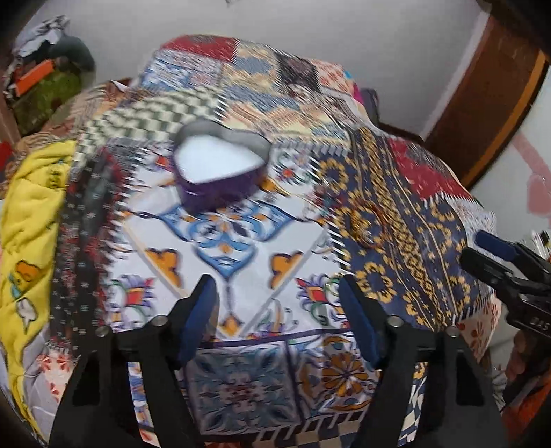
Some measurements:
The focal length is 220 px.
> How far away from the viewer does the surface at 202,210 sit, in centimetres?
17.5 centimetres
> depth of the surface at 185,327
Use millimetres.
69 millimetres
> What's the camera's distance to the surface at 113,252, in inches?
5.2 inches
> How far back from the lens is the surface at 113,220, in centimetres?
14.7 centimetres
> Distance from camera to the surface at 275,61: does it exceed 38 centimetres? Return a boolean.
true
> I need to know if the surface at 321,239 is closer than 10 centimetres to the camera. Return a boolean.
false
